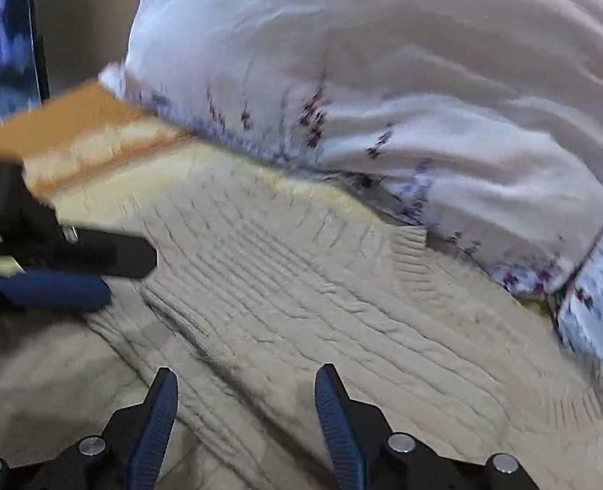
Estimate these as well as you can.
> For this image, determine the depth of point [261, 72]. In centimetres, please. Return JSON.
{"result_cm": 25.9}
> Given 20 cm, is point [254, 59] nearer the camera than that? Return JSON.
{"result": false}
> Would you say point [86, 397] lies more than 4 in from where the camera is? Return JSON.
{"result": true}
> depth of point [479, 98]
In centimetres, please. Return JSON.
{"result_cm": 21.2}
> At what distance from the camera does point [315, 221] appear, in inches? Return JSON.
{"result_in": 9.5}
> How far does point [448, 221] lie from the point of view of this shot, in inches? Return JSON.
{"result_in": 9.4}
